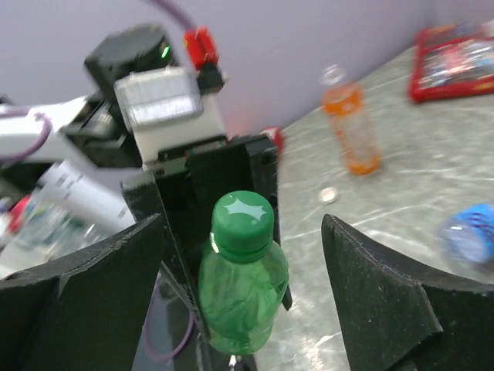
I need to line up with the bottle located at (x=244, y=266). How far sideways?
Answer: right 0.1 centimetres
Looking down the gripper's axis, how far ahead of the tips is the blue label located at (x=479, y=216)?
(1) 12.8 centimetres
(2) 21.2 centimetres
(3) 7.7 centimetres
Answer: (1) 12.8 centimetres
Say how far the tool tip is from the green cap.
Answer: 0.6 centimetres
